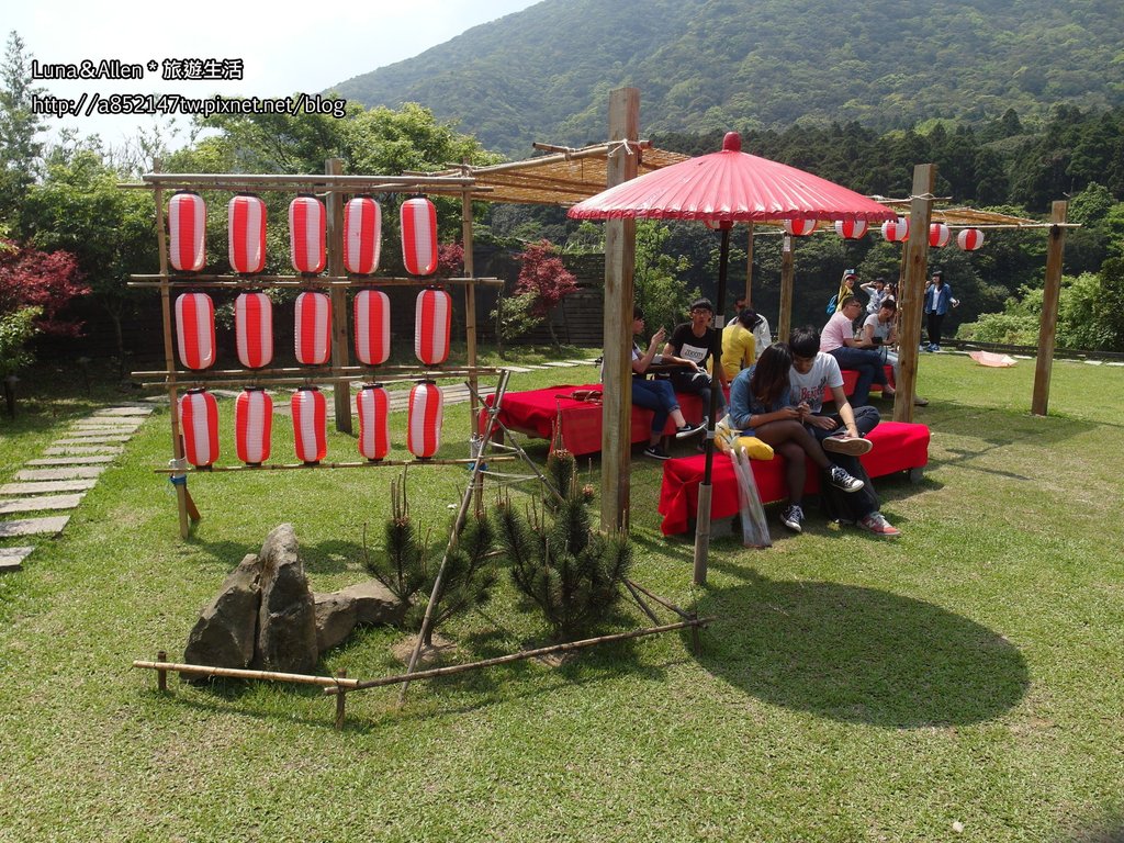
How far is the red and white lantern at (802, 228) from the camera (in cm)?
816.4
